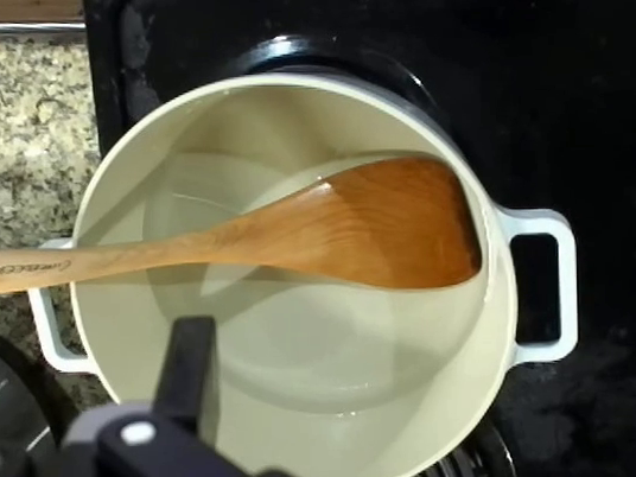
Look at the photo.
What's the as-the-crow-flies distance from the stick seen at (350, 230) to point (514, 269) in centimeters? about 11.4 cm
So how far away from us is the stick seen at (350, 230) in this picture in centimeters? about 52.8 cm
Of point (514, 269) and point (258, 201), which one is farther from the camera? point (258, 201)
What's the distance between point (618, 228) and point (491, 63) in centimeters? about 13.0 cm
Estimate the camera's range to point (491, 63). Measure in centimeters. about 52.6 cm
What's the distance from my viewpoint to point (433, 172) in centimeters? about 52.3 cm
